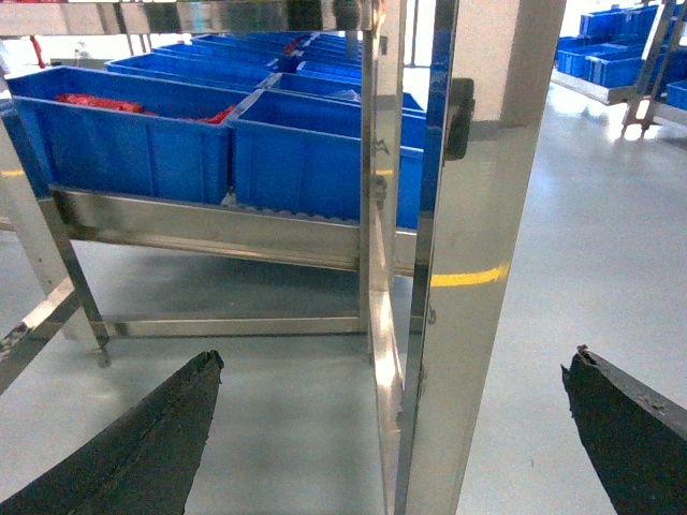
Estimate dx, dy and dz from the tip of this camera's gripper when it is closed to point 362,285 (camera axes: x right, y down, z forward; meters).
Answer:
(0.013, 0.015, 0.749)

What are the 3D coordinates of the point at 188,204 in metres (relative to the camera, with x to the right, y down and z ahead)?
(-0.318, -0.123, 0.839)

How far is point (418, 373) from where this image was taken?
23.8 centimetres

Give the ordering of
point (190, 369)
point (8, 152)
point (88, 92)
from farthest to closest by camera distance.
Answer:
point (88, 92) > point (8, 152) > point (190, 369)

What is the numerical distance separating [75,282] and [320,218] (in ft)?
1.56

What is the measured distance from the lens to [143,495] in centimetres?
7.5

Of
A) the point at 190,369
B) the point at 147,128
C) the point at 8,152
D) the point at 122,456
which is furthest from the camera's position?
the point at 147,128

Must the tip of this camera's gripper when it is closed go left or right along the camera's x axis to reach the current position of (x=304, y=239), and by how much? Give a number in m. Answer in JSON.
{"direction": "left", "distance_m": 0.105}

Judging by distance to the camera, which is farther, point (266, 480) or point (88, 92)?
point (88, 92)

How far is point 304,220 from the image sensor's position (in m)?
0.86

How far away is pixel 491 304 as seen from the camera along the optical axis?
21.0cm

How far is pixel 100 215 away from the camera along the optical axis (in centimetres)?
84.2

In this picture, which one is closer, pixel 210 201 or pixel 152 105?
pixel 210 201

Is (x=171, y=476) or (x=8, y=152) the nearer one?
(x=171, y=476)

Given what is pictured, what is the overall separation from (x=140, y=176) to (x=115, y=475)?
2.944 feet

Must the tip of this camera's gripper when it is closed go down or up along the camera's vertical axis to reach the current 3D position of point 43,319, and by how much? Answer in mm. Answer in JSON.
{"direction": "down", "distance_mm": 65}

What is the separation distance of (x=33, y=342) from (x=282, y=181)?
0.51m

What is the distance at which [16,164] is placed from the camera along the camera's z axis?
2.200ft

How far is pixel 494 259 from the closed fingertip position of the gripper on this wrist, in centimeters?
11.3

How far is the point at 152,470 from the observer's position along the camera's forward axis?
7.7cm

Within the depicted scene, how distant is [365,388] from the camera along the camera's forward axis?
0.86m

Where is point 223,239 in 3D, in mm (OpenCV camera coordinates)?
(-259, -55, 876)

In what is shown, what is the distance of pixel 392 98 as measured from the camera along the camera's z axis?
0.67 metres

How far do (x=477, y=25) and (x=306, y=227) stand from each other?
72.9cm

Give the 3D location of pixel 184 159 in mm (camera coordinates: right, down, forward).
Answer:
(-325, -210, 835)

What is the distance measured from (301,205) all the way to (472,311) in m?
0.73

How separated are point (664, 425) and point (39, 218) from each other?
87.6 centimetres
